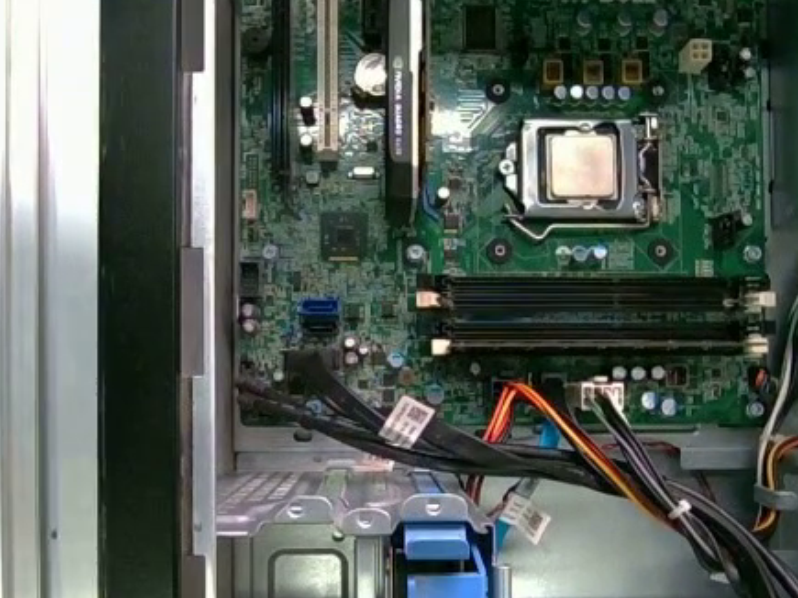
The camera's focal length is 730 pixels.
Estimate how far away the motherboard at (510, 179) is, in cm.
34.0
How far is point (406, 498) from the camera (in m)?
0.197
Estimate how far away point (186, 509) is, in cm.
17.6
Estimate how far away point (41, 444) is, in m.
0.346
